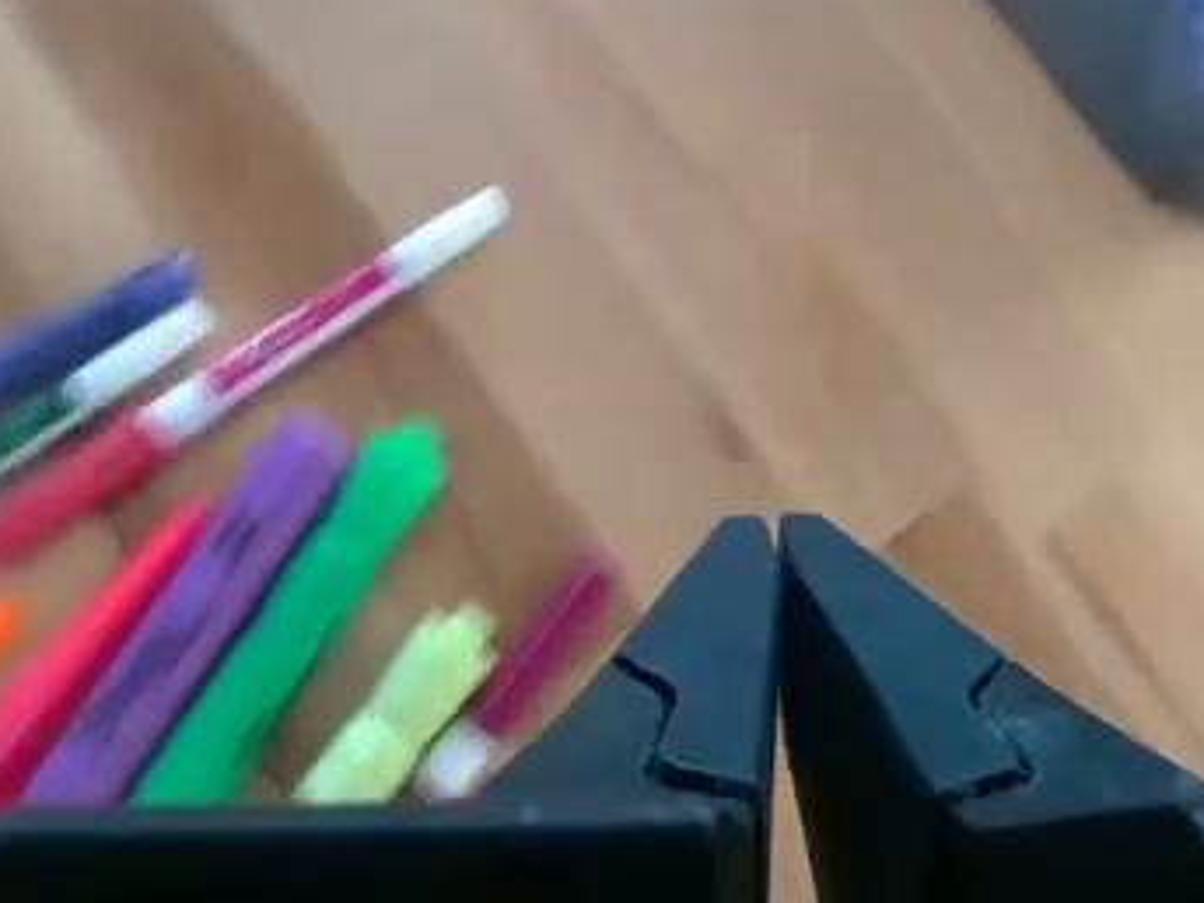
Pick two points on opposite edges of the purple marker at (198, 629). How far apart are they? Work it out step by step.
Real span: about 1.7 cm
Edge pixels: (157, 601), (226, 648)
Span in pixels = sqrt((226 - 157)^2 + (648 - 601)^2) = 83 px
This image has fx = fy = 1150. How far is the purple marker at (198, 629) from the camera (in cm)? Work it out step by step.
Depth = focal length * real span / span in pixels = 1150 * 1.7 / 83 = 23.6 cm
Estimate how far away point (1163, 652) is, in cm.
27.1
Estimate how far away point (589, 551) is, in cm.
25.9
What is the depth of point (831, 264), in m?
0.282
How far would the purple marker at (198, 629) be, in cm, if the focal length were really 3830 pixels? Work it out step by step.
Depth = focal length * real span / span in pixels = 3830 * 1.7 / 83 = 78.4 cm
